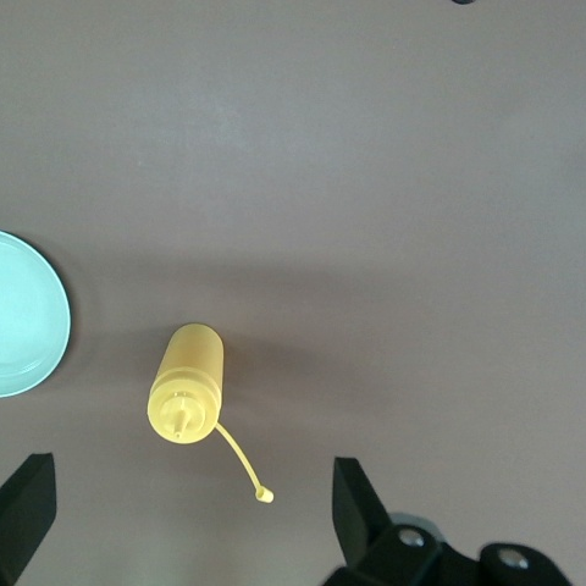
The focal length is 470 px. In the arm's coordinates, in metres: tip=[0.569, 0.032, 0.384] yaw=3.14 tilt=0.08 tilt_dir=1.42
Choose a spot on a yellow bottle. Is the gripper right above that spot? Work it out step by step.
Yellow bottle: pixel (187, 380)
Spot straight below the gripper: (221, 283)
Error right in the image ≈ -0.026 m
Error up in the image ≈ -0.056 m
Image right, in the arm's axes = (cos(yaw), sin(yaw)) = (cos(3.14), sin(3.14)) = (-1.000, 0.002)
Image up, in the arm's axes = (-sin(yaw), cos(yaw)) = (-0.002, -1.000)
Move = error right * image right + error up * image up = -0.026 * (-1.000, 0.002) + (-0.056) * (-0.002, -1.000) = (0.026, 0.056) m
Goal = tip + move = (0.569, 0.032) + (0.026, 0.056) = (0.595, 0.088) m
Distance to move = sqrt(0.026^2 + 0.056^2) = 0.062 m
Lined up (within 0.02 m)? 0.062 >= 0.02, so no
